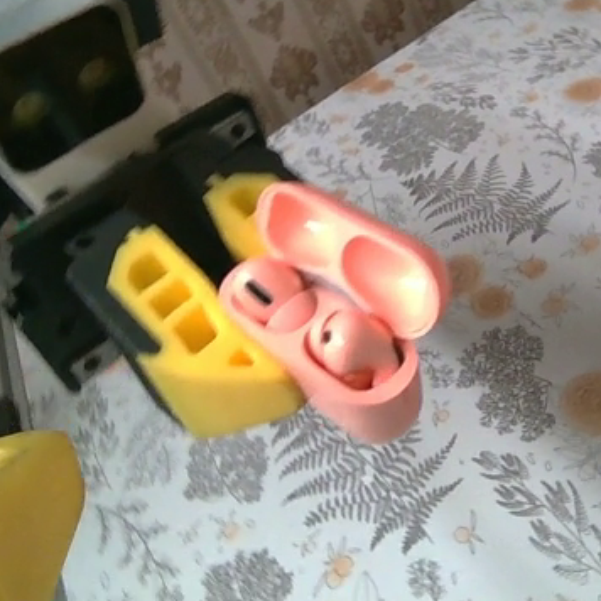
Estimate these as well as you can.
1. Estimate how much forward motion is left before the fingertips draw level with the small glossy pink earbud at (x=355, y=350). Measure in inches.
About 1.9 inches, forward only.
